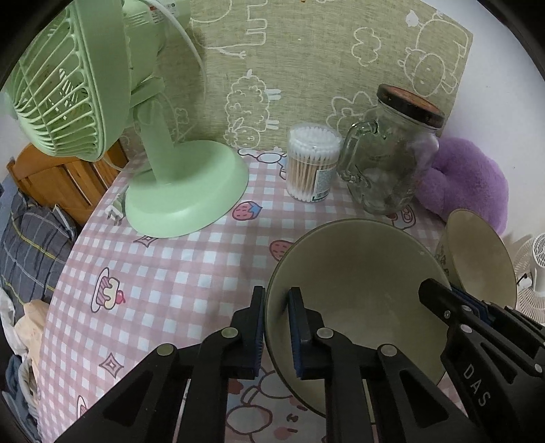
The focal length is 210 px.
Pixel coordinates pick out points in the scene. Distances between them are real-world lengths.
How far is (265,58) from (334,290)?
264 millimetres

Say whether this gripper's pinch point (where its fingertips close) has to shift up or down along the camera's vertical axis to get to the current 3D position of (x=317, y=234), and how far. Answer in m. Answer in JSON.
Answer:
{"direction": "up", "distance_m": 0.037}

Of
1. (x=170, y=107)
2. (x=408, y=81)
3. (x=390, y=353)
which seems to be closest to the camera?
(x=390, y=353)

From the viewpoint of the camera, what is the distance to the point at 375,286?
0.141 metres

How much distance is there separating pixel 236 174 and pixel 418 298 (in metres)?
0.225

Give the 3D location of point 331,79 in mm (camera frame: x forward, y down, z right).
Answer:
(197, -196, 70)

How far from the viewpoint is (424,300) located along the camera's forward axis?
11.5cm

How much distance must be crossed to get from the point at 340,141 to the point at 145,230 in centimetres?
22.8

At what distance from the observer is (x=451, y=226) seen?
14.0 centimetres

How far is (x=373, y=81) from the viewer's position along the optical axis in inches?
7.26

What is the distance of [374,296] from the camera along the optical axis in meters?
0.140

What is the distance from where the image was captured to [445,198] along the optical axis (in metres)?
0.199

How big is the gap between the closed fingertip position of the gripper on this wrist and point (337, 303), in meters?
0.048

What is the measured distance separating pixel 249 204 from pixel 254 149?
11.1 centimetres

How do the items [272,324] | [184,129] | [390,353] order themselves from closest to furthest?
[390,353], [272,324], [184,129]

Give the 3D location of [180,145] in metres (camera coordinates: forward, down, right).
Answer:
(0.272, -0.141, -0.143)

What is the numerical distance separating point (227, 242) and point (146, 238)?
0.099m

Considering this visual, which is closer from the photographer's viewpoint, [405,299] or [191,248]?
[405,299]

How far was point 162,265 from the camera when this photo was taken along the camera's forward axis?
0.187 metres

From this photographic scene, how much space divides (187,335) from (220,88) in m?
0.293

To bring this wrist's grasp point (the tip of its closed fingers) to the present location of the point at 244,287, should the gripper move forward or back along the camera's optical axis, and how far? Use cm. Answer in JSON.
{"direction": "forward", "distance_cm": 4.8}

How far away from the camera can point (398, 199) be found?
0.200m

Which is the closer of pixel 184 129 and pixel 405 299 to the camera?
pixel 405 299

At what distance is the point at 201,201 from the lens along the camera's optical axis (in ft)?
0.696

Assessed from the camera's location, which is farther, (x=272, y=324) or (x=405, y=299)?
(x=405, y=299)

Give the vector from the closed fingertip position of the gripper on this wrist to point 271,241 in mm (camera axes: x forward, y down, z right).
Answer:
(75, -31, -3)

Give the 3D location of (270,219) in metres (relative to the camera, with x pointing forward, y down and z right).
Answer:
(0.221, -0.019, -0.005)
